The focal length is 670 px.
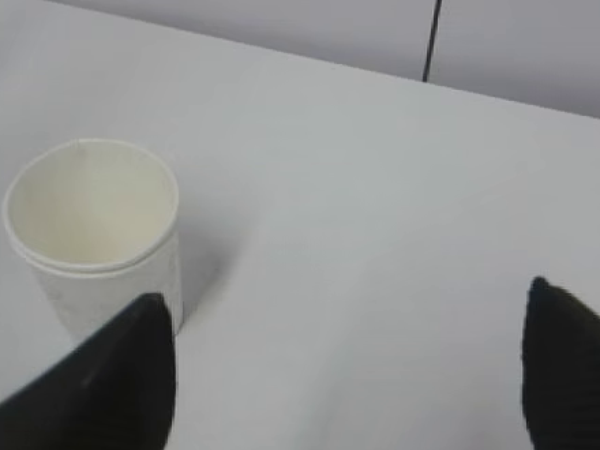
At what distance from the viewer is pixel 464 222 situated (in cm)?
39.9

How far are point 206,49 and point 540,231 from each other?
0.29 meters

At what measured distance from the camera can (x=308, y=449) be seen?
301mm

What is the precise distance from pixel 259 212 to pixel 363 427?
0.15 m

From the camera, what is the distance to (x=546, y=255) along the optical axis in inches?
15.01

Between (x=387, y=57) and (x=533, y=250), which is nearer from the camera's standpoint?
(x=533, y=250)

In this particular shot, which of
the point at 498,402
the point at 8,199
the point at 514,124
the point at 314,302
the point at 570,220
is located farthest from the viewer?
the point at 514,124

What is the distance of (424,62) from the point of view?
1.682ft

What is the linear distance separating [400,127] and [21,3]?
33.2 centimetres

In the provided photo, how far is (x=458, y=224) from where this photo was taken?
398mm

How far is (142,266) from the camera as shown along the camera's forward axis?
27.2 centimetres

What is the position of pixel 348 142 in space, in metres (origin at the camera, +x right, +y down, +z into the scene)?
(0.033, -0.056, 0.450)

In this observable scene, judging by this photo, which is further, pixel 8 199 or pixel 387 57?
pixel 387 57

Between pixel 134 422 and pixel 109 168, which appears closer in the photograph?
pixel 134 422

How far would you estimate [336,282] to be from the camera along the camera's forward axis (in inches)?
14.39

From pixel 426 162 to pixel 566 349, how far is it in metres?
0.35

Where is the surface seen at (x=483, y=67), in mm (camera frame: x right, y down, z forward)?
(141, -122, 503)

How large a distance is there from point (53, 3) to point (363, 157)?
0.30m

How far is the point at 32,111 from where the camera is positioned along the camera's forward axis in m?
0.47

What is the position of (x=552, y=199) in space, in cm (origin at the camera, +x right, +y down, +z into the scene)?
(16.1, -1.6, 41.4)

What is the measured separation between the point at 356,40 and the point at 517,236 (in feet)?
0.70

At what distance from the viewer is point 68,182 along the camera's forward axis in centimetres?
32.1

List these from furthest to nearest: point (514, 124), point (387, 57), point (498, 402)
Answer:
point (387, 57) > point (514, 124) > point (498, 402)
